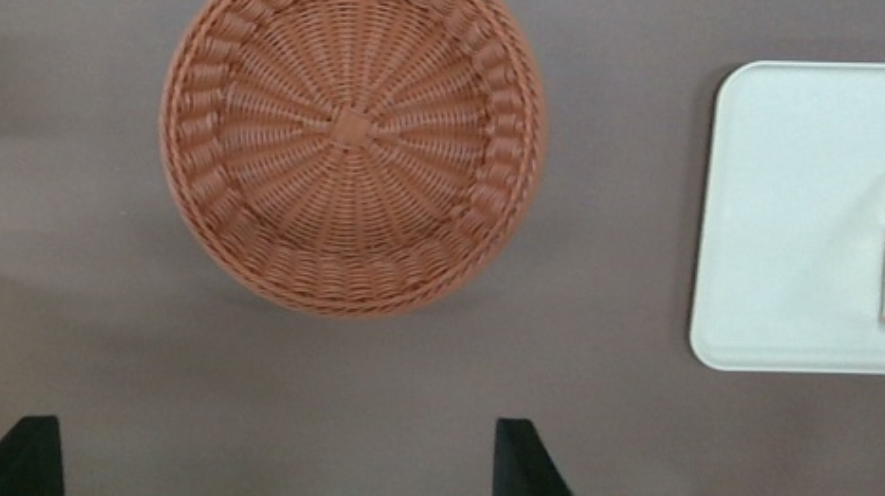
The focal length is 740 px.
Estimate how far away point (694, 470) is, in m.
0.66
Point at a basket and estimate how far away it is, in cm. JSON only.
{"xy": [353, 125], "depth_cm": 60.7}
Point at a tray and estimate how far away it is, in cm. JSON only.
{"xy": [789, 222], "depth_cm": 61.7}
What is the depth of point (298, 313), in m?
0.65
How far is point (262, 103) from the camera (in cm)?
60.7
